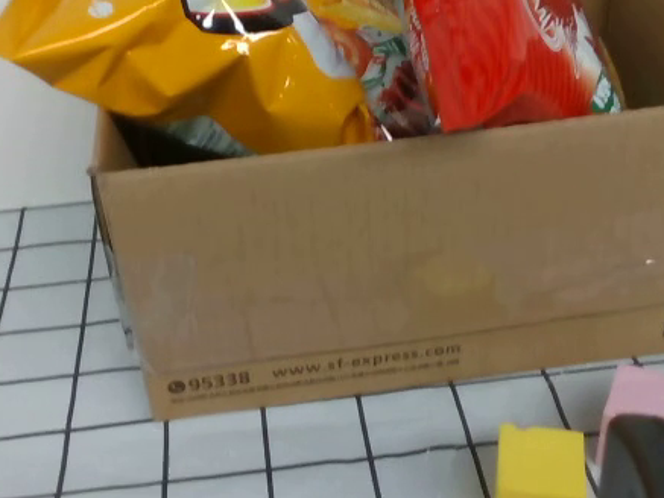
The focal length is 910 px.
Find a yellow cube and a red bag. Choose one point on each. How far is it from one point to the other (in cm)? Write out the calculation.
Yellow cube: pixel (540, 486), depth ≈ 39.4 cm
Red bag: pixel (506, 53), depth ≈ 37.4 cm
Gap in the image plane ≈ 18.2 cm
Depth gap = 39.4 - 37.4 = 2.0 cm
Straight-line distance = sqrt(gap in the image plane^2 + depth gap^2) = sqrt(18.2^2 + 2.0^2) = 18.3 cm
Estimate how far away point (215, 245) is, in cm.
40.4
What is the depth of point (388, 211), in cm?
40.7
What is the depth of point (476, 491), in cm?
43.8
